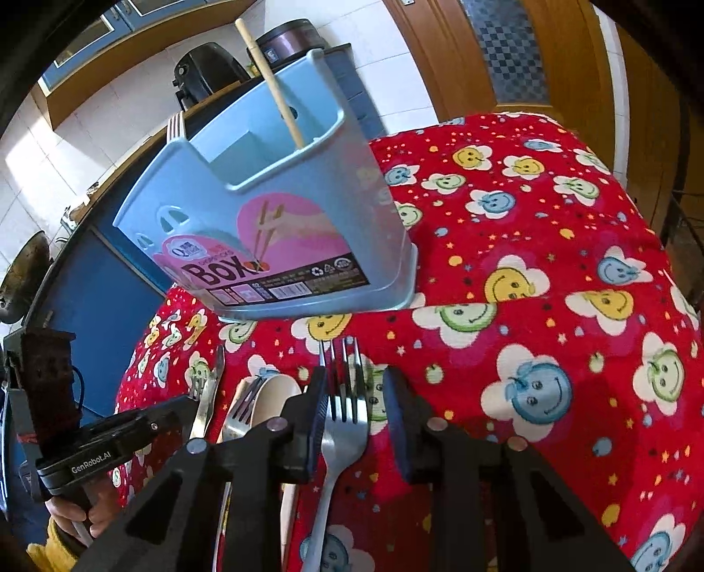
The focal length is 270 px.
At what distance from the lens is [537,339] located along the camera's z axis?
0.092 meters

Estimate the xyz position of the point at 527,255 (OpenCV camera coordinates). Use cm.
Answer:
(10.0, -2.9, 12.9)

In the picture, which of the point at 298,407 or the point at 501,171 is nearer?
the point at 298,407

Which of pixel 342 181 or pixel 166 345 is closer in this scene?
pixel 342 181

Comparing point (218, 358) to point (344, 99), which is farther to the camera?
point (218, 358)

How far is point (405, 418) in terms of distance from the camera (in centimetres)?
7.9

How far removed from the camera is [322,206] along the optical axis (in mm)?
105

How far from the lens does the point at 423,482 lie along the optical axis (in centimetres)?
6.1

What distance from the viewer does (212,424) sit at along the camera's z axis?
15.6 cm

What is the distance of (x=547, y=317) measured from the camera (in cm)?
9.4

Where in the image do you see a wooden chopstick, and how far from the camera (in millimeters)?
(275, 84), 100 millimeters

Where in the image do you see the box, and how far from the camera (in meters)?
(286, 211), 0.108 meters

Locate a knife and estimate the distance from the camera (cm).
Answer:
(211, 392), 16.8 cm

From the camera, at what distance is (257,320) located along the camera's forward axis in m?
0.189

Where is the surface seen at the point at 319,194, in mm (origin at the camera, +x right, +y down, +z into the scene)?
(-13, -44, 101)

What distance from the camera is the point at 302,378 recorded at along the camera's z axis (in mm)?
147

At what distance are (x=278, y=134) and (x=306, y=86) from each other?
36 millimetres

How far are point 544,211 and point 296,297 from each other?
0.174 m

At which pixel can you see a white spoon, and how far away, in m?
(275, 396), 0.139 m

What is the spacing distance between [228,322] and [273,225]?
0.139 meters

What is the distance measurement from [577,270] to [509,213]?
0.066 meters
